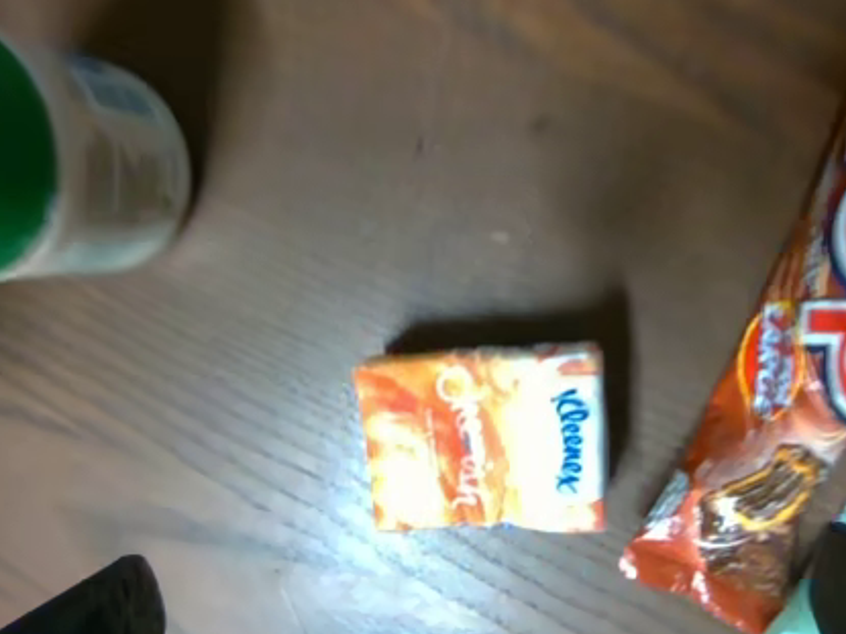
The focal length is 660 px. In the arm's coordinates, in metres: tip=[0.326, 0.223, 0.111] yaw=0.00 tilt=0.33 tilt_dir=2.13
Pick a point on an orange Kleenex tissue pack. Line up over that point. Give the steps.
Orange Kleenex tissue pack: at (484, 416)
Going straight down, the gripper lands at: (526, 436)
Offset right in the image ≈ -0.012 m
Offset up in the image ≈ 0.004 m
Image right, in the arm's axes = (cos(yaw), sin(yaw)) = (cos(0.00), sin(0.00)) = (1.000, 0.000)
Image up, in the arm's axes = (-sin(yaw), cos(yaw)) = (0.000, 1.000)
Move = offset right × image right + offset up × image up = -0.012 × (1.000, 0.000) + 0.004 × (0.000, 1.000) = (-0.012, 0.004) m
Target = tip + move = (0.326, 0.223) + (-0.012, 0.004) = (0.314, 0.227) m
Length of the move = √((-0.012)² + 0.004²) = 0.013 m
Lined up before moving (within 0.02 m)? 0.013 < 0.02, so yes
